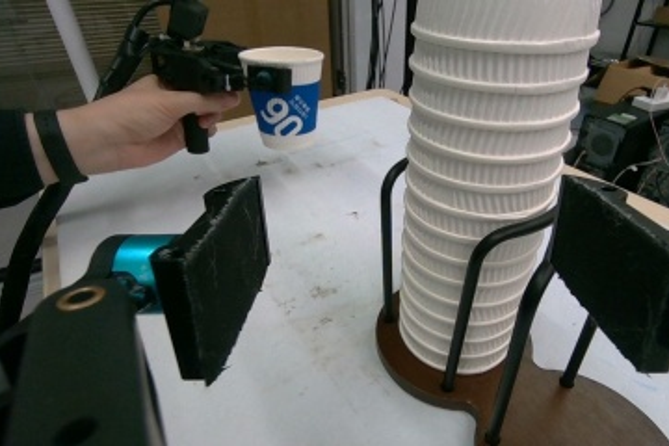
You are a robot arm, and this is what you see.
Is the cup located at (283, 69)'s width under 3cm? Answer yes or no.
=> no
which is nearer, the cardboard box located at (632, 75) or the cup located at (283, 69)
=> cup
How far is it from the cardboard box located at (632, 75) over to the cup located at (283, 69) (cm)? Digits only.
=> 250.8
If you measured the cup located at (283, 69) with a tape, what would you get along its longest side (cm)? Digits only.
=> 10.2
